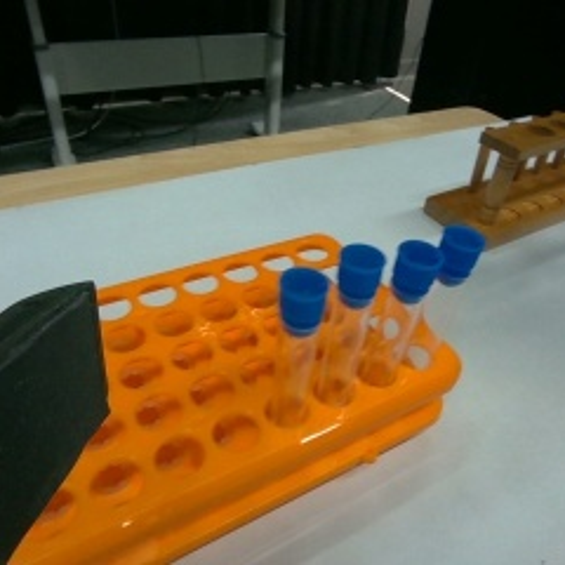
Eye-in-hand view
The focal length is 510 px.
Swinging the camera right or left: which one points it more away from the orange rack near (x=189, y=464)? -> right
Which way should the gripper drift, left or right, to bump into the orange rack near (x=189, y=464)? -> left
